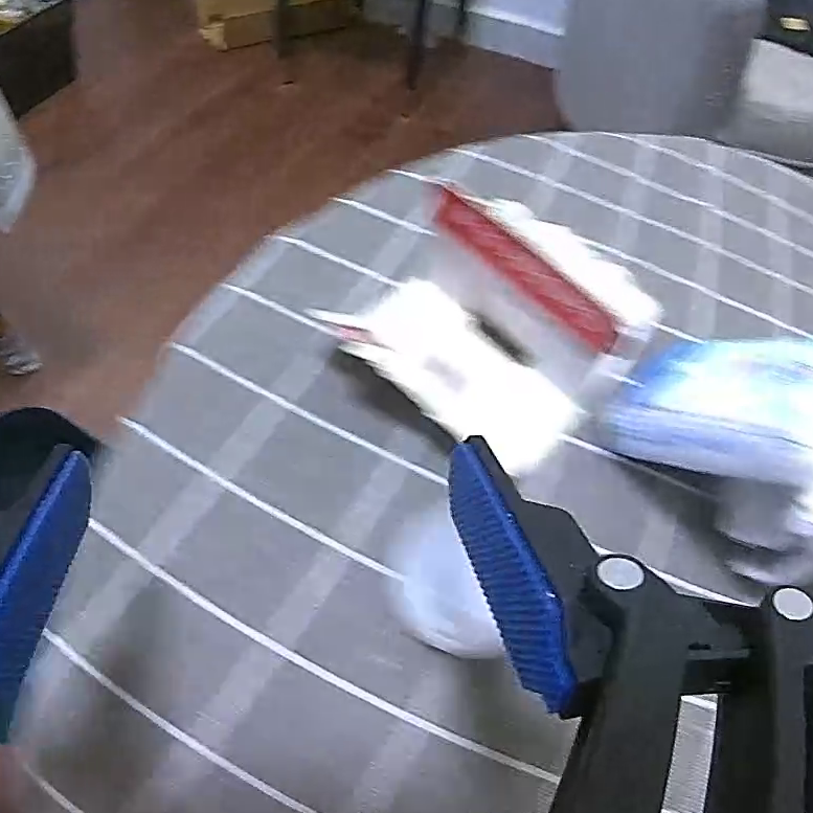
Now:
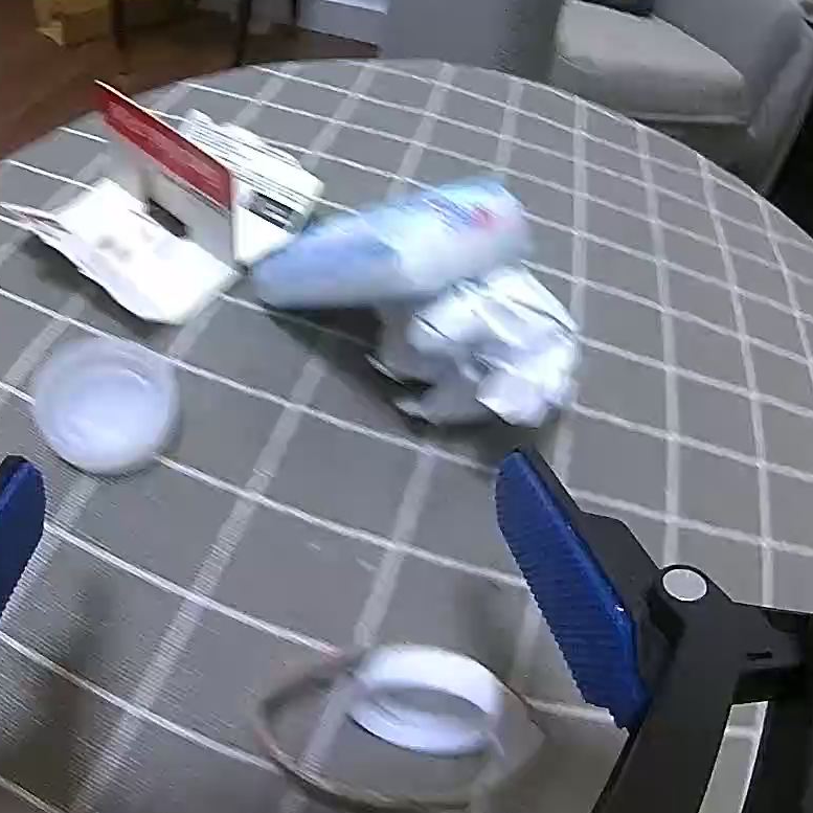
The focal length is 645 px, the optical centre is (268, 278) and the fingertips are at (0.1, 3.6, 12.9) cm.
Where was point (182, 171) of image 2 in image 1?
[541, 299]
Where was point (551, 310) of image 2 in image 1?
out of view
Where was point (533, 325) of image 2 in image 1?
out of view
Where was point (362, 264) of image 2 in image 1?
[756, 442]
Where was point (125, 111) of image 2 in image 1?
[471, 218]
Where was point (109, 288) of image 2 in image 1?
[450, 428]
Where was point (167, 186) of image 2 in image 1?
[507, 306]
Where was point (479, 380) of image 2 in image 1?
out of view
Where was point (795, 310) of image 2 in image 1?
out of view
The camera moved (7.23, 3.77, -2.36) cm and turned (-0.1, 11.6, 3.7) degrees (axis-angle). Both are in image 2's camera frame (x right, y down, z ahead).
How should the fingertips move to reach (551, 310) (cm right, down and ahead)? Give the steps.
In image 1: out of view, so can't triangulate
Estimated depth ≈ 17.0 cm
Right of the camera ≈ 8.0 cm
Down from the camera ≈ 0.9 cm
Offset = (right, down, depth) - fingertips = (8.0, 0.9, 17.0) - (0.1, 3.6, 12.9) = (7.9, -2.7, 4.1) cm
Between the fingers? no
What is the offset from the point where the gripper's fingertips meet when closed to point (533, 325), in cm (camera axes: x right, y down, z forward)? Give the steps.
In image 1: out of view, so can't triangulate
Estimated depth ≈ 16.2 cm
Right of the camera ≈ 7.1 cm
Down from the camera ≈ 1.3 cm
Offset = (right, down, depth) - fingertips = (7.1, 1.3, 16.2) - (0.1, 3.6, 12.9) = (7.0, -2.3, 3.3) cm
Between the fingers? no
